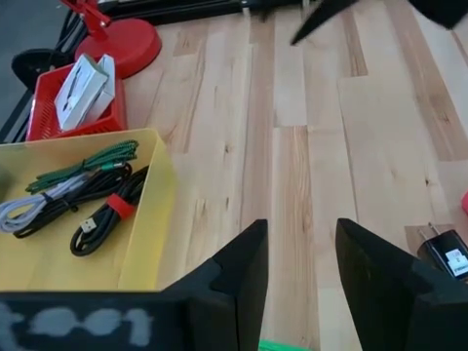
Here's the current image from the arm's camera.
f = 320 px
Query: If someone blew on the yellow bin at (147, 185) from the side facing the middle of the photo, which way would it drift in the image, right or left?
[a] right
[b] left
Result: b
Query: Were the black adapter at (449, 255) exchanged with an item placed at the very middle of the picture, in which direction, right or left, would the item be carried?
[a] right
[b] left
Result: a
